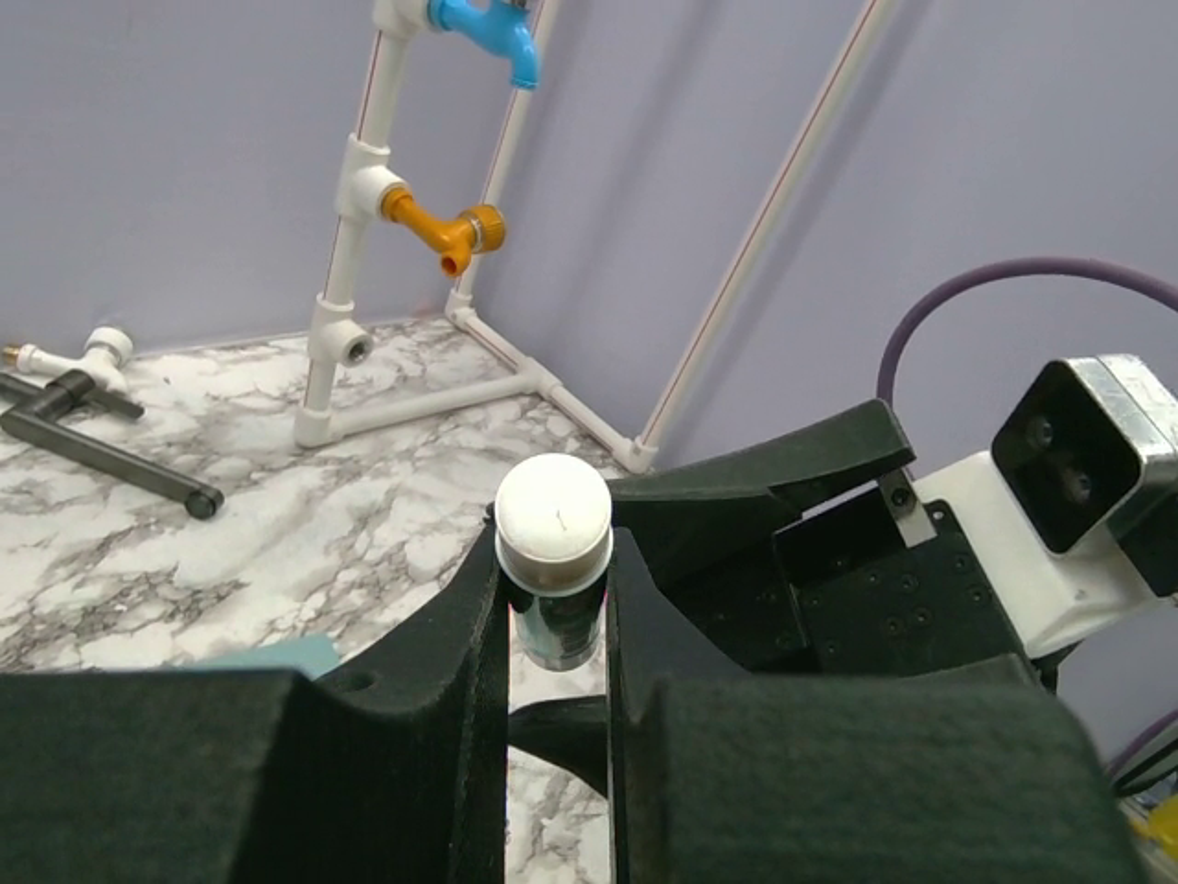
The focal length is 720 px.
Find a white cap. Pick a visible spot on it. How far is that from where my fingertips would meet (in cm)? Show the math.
Where the fingertips would meet: at (562, 542), depth ≈ 14.9 cm
White cap: at (554, 507), depth ≈ 10.7 cm
Ahead = object depth - fingertip depth = 10.7 - 14.9 = -4.2 cm
Right of the fingertips ≈ 0.1 cm
Down from the fingertips ≈ -1.1 cm
Straight-line distance = √(ahead² + right² + down²) = √((-4.2)² + 0.1² + (-1.1)²) = 4.3 cm
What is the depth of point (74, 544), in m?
0.564
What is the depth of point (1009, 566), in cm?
19.6
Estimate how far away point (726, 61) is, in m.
0.843
